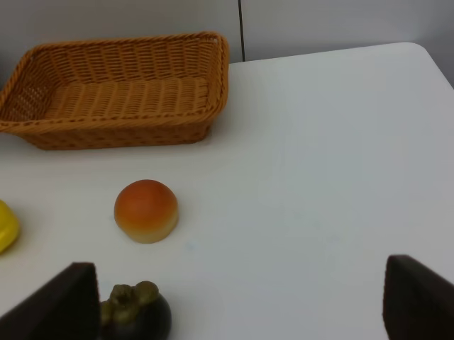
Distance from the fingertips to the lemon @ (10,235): 40 centimetres.
